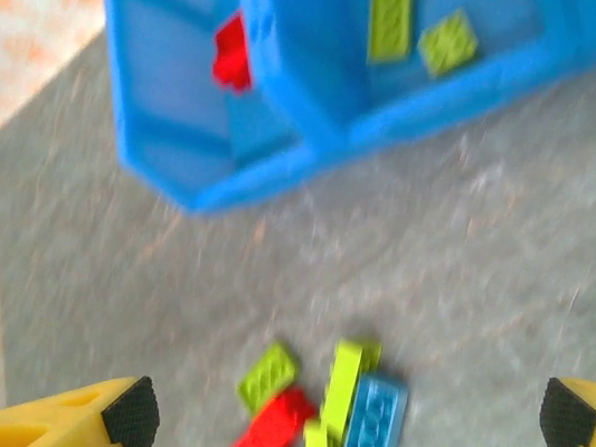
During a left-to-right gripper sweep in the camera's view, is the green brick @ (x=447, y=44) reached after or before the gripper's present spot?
After
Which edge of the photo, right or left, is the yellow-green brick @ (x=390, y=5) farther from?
Left
